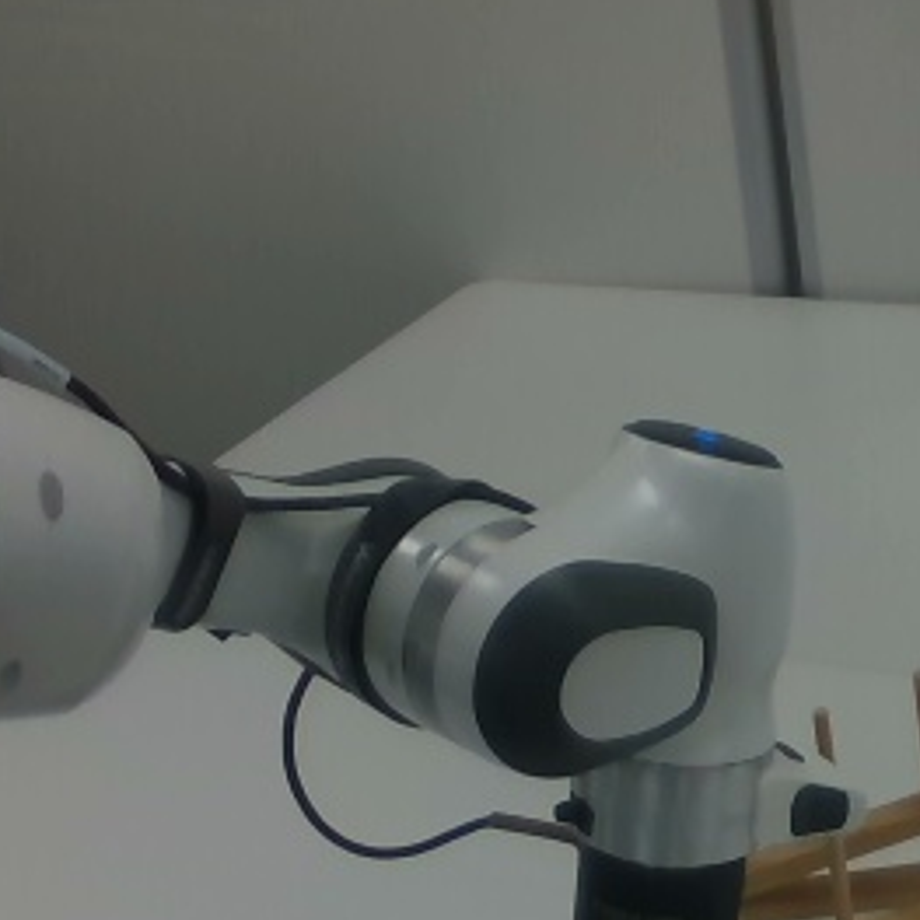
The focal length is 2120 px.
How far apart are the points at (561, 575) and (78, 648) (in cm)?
20.4
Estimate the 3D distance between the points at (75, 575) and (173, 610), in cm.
17.3
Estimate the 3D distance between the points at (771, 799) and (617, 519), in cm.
15.4
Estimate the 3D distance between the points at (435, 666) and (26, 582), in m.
0.21
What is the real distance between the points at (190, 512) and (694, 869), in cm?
27.0
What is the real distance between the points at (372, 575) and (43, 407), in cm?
20.2
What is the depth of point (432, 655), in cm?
80.4
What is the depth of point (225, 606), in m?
0.82
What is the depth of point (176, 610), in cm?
80.7
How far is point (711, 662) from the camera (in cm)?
86.1
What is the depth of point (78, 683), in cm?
65.8
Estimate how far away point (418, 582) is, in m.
0.81
